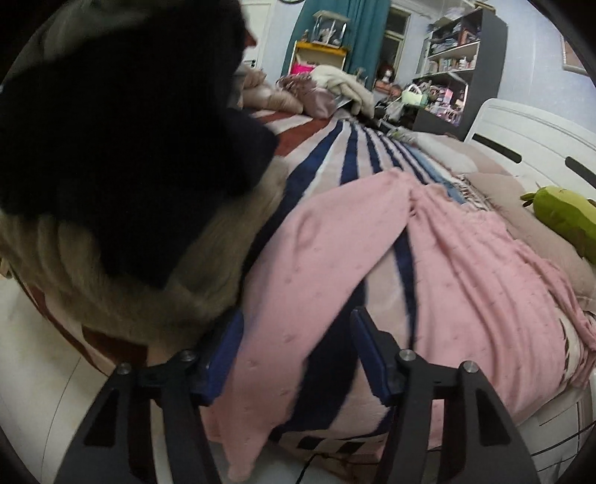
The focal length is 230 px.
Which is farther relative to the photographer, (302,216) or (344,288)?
(302,216)

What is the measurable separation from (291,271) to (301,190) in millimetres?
149

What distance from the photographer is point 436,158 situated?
88.6cm

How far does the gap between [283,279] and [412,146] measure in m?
1.255

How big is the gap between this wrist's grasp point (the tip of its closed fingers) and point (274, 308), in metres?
0.015

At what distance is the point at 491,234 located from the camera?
0.333 meters

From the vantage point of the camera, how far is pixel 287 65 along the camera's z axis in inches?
86.28

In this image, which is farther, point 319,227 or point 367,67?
point 367,67

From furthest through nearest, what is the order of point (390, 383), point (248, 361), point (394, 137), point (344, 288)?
point (394, 137)
point (344, 288)
point (248, 361)
point (390, 383)

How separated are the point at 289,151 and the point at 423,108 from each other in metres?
1.407

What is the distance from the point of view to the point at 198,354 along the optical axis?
0.074 metres

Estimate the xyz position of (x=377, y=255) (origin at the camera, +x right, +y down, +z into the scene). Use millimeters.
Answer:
(72, 3, 194)

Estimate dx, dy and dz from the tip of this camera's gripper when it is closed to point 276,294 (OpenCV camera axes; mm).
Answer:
(-13, -8, 13)

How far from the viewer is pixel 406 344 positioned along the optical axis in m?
0.133

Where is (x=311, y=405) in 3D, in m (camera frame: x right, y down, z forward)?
(0.009, 0.088, 0.109)

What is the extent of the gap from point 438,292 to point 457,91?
235.0cm

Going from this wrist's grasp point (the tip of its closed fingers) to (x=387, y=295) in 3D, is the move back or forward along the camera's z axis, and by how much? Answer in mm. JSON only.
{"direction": "forward", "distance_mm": 35}

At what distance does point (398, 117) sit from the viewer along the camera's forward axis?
59.20 inches

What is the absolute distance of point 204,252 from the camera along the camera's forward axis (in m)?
0.102

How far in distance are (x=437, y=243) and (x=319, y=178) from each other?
18.9 cm

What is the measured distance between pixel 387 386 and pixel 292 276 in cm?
10.4

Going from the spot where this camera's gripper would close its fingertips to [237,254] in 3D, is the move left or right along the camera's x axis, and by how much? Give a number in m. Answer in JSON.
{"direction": "left", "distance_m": 0.032}

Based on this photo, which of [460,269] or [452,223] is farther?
[452,223]

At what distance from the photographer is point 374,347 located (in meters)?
0.080

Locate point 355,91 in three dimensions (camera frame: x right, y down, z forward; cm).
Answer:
(48.1, -131.7, 149.0)

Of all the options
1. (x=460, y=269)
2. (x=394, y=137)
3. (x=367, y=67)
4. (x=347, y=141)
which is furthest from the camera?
(x=367, y=67)

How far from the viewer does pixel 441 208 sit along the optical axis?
31.8cm
